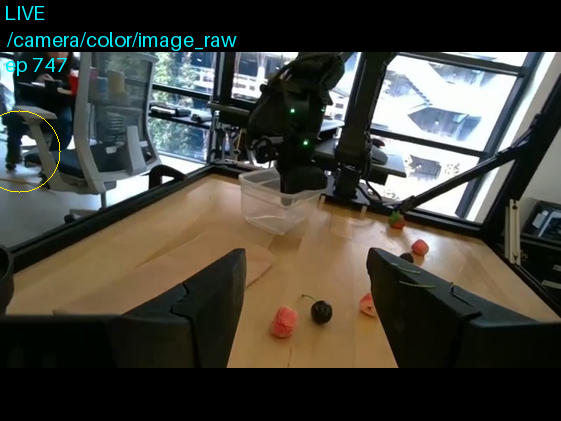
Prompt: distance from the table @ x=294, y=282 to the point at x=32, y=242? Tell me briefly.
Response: ~0.33 meters

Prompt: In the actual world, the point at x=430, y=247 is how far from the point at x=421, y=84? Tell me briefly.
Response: I'd say 3.02 meters.

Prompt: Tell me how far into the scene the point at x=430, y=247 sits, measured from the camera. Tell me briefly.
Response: Approximately 0.59 meters.

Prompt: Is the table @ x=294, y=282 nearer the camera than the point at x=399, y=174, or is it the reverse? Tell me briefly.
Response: The table @ x=294, y=282 is nearer.

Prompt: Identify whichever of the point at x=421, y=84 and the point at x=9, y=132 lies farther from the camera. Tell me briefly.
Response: My answer is the point at x=421, y=84.

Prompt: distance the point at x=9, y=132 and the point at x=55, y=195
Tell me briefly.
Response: Straight line: 0.84 meters.

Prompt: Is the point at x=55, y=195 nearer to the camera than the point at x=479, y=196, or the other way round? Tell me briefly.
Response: The point at x=55, y=195, I think.

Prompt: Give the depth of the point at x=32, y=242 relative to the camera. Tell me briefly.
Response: Roughly 0.34 meters from the viewpoint.

